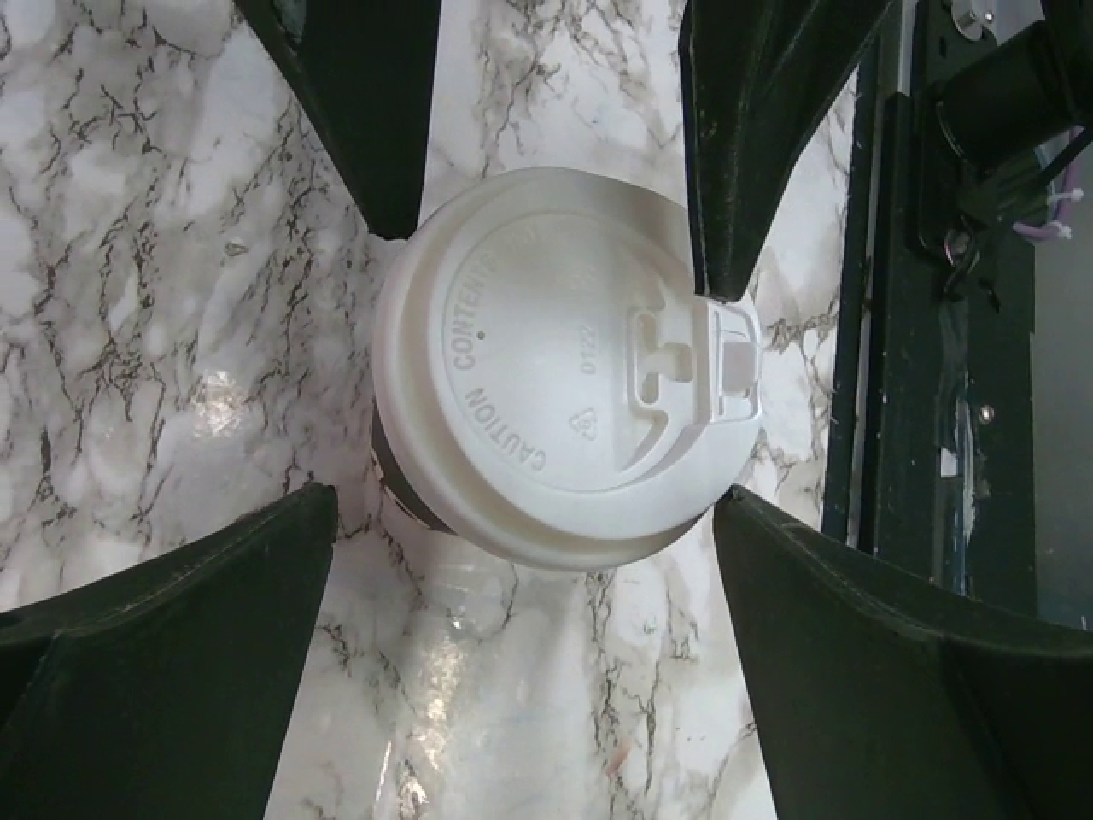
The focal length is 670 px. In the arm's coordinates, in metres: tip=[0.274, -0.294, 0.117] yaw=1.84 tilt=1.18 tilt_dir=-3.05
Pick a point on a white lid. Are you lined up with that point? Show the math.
White lid: at (567, 400)
Where the gripper would land if lowered straight down: (522, 502)
Error right in the image ≈ 0.001 m
Error up in the image ≈ 0.017 m
Image right, in the arm's axes = (cos(yaw), sin(yaw)) = (cos(1.84), sin(1.84)) = (-0.266, 0.964)
Image up, in the arm's axes = (-sin(yaw), cos(yaw)) = (-0.964, -0.266)
Move = error right * image right + error up * image up = 0.001 * (-0.266, 0.964) + 0.017 * (-0.964, -0.266) = (-0.017, -0.004) m
New position = tip + move = (0.274, -0.294) + (-0.017, -0.004) = (0.257, -0.298) m
Length of the move = sqrt((-0.017)^2 + (-0.004)^2) = 0.017 m
Lined up (within 0.02 m)? 0.017 < 0.02, so yes
